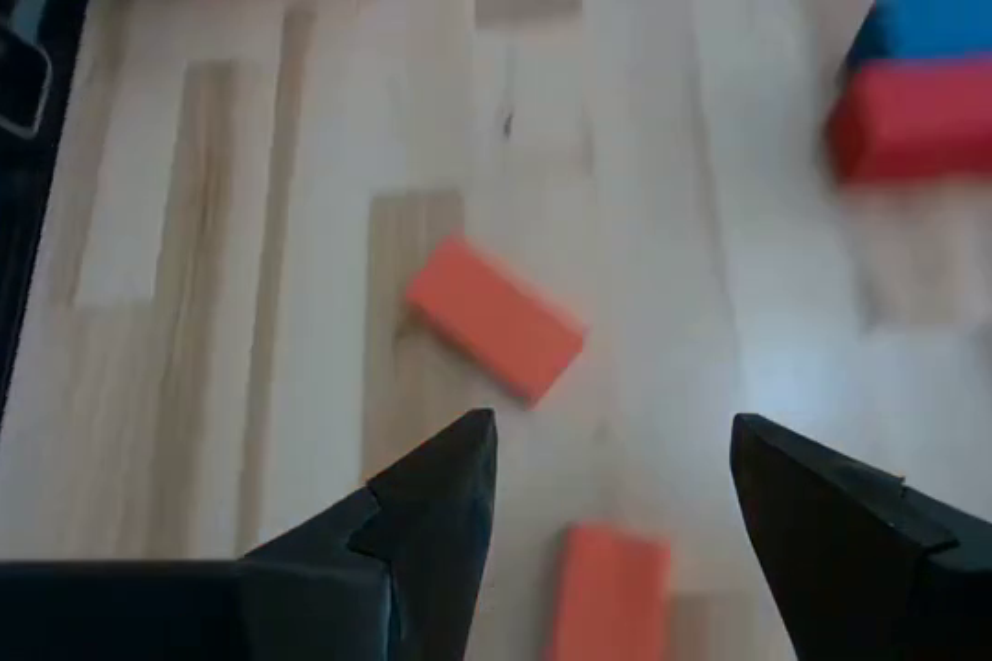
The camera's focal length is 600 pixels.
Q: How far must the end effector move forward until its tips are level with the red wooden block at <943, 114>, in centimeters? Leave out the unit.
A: 10.6
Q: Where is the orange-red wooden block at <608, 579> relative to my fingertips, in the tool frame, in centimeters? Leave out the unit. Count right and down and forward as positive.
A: 0.3, 7.6, 4.6
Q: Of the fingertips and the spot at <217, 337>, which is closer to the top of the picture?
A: The spot at <217, 337>
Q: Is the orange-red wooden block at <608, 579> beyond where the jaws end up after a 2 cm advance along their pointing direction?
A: Yes
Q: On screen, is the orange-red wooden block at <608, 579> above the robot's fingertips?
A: No
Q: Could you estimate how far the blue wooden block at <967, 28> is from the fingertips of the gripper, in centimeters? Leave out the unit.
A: 19.5
